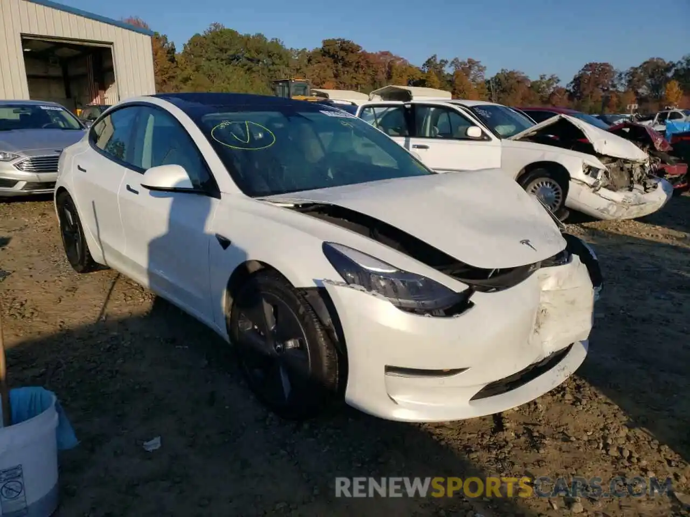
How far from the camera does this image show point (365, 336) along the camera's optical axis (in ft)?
7.07

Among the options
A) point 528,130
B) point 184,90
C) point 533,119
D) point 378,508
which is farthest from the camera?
point 184,90

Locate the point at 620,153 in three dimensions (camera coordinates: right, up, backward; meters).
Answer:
(3.45, 1.32, -6.70)

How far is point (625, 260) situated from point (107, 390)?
15.9 ft

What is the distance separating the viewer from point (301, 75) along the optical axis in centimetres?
5266

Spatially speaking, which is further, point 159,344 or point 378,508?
point 159,344

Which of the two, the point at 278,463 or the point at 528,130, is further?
the point at 528,130

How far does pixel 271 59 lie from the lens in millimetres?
52938

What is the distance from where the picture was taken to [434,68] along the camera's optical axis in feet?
187

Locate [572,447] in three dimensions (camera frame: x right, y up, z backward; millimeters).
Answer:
(1062, -883, -2500)

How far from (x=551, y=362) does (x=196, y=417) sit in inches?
69.6

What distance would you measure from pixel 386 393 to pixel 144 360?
1715 mm

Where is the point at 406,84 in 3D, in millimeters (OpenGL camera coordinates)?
(5971, 17018, -52188)

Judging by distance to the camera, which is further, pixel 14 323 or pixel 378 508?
pixel 14 323

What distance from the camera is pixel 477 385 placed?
2.24 m

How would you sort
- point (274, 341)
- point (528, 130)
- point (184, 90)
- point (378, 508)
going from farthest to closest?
point (184, 90)
point (528, 130)
point (274, 341)
point (378, 508)

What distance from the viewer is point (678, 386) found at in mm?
3002

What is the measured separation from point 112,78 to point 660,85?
55.3 m

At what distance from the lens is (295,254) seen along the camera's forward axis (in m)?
2.36

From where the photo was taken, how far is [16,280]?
4590 mm

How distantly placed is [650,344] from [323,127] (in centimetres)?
257

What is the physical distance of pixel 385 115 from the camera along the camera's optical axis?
829 cm

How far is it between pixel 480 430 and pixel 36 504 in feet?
6.24
